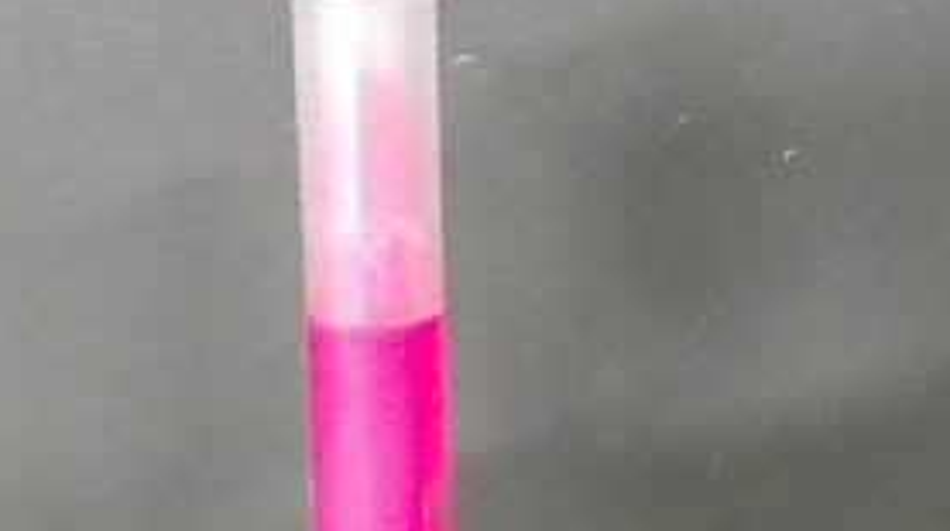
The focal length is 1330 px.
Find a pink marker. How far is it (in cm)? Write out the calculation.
Pixel: (372, 385)
Edge pixels: (310, 498), (447, 494)
Size in the image = √((447 − 310)² + (498 − 494)²) = 137 px
Physical size ≈ 1.5 cm
Distance = focal length × physical size / size in the image = 1330 × 1.5 / 137 = 14.6 cm
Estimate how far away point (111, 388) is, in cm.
22.9
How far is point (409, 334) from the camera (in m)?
0.139
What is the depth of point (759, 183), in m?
0.222
